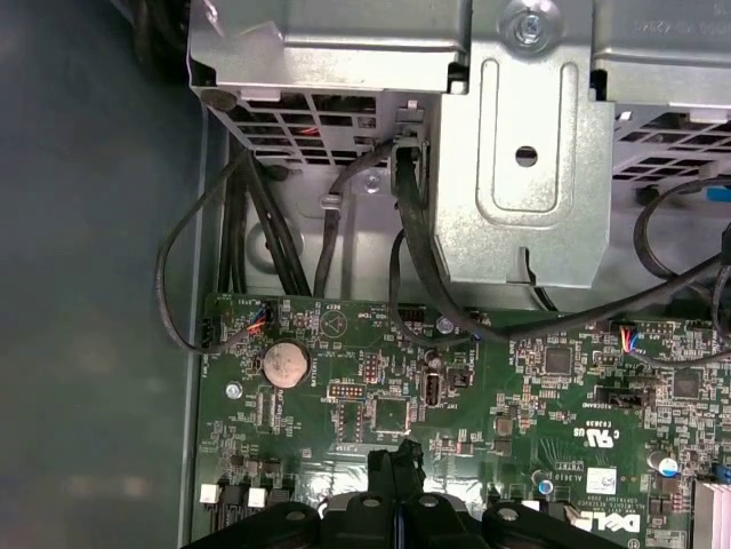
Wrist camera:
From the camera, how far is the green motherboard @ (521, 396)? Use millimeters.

~207 millimeters

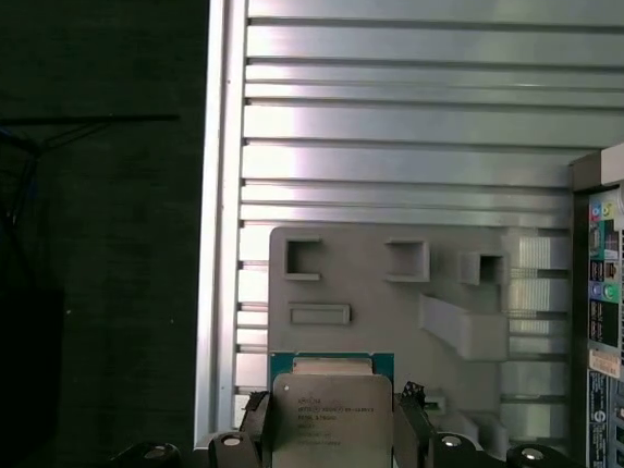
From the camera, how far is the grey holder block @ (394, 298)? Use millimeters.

~404 millimeters

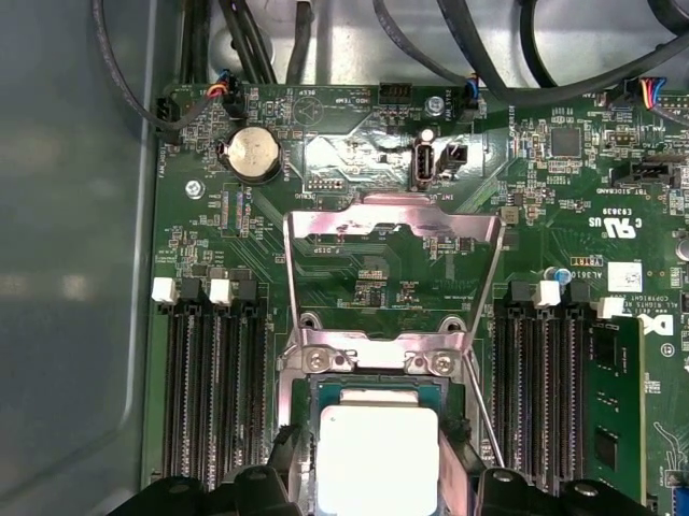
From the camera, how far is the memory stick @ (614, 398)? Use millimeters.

~141 millimeters

